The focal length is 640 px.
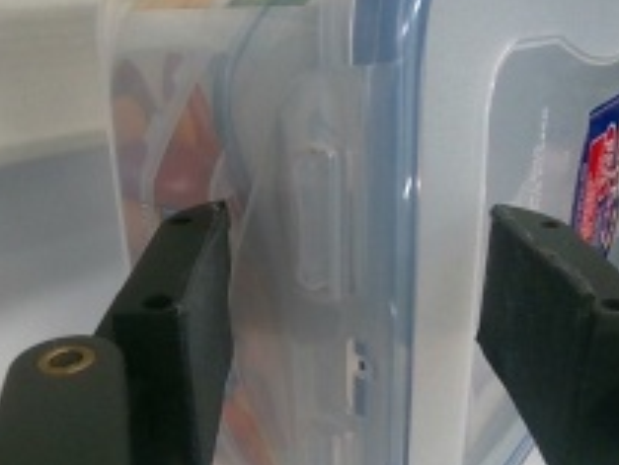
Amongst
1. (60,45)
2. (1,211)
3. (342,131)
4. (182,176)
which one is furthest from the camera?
(60,45)

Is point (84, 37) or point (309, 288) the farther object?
point (84, 37)

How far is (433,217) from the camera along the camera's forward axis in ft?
0.32

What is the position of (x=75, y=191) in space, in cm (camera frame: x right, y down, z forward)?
(-7.1, -1.2, 19.6)

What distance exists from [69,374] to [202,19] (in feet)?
0.21

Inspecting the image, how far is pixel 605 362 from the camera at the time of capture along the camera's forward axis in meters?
0.08

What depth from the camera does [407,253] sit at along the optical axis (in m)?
0.09

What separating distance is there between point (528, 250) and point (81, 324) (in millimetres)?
128

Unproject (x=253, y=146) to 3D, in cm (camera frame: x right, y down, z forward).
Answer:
(-0.9, -1.3, 10.3)

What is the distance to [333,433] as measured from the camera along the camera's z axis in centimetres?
10.3

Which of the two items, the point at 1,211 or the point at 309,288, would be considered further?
the point at 1,211

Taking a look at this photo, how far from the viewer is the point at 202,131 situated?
0.366 ft

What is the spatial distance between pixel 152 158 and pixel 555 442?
0.285 feet

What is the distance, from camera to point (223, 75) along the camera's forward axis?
105mm

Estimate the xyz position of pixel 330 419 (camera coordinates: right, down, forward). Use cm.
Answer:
(0.3, 3.1, 10.3)

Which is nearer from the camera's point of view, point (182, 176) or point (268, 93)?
point (268, 93)

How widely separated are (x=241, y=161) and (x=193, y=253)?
0.02 metres

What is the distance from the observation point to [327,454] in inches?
4.16

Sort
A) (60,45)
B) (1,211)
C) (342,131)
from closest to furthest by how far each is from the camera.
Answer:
1. (342,131)
2. (1,211)
3. (60,45)

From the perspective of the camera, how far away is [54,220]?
0.612ft

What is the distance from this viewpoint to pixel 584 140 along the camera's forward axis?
0.18 m

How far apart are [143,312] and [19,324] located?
0.344 feet

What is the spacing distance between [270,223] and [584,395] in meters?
0.05
